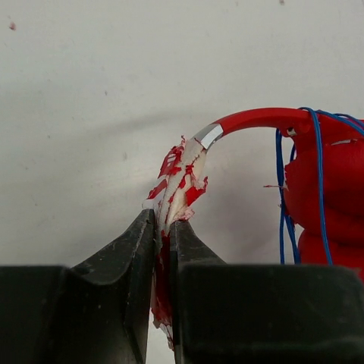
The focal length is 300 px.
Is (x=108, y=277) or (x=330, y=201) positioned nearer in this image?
(x=108, y=277)

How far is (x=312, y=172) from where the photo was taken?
17.2 cm

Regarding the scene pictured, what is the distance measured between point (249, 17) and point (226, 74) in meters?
0.074

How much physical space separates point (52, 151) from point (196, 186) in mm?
179

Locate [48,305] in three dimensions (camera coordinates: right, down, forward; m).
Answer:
(-0.016, 0.015, 0.035)

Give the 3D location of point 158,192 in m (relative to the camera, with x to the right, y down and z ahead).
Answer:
(-0.011, 0.005, 0.139)

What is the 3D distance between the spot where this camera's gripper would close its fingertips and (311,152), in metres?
0.093

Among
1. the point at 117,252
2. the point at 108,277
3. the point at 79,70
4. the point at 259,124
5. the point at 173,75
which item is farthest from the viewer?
the point at 173,75

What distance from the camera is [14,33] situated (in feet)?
0.879

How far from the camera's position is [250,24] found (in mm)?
326

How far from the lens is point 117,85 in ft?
0.933

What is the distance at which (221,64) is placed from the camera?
312 millimetres

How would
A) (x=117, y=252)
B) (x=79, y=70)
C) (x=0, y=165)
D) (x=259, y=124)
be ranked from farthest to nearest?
(x=79, y=70) > (x=0, y=165) > (x=259, y=124) > (x=117, y=252)

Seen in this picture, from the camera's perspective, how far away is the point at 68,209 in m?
0.261

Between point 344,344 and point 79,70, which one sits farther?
point 79,70

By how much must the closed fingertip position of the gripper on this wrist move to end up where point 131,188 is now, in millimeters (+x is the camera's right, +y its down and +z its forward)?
(-38, -12, 127)

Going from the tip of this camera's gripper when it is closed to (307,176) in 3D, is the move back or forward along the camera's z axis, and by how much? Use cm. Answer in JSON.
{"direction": "forward", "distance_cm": 2.5}

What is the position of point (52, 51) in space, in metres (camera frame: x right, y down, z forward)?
(-0.121, -0.121, 0.274)

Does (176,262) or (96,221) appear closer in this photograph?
(176,262)

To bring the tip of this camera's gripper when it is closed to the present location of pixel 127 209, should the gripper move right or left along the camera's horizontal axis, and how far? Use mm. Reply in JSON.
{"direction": "left", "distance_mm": 41}

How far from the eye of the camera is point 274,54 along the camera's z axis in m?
0.328

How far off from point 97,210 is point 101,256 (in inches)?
7.30

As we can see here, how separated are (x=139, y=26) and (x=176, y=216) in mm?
242

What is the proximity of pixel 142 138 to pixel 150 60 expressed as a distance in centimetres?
8.0

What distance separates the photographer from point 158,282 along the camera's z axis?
0.124 metres

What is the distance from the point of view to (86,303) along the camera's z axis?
4.6 cm

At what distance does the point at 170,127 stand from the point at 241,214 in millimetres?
110
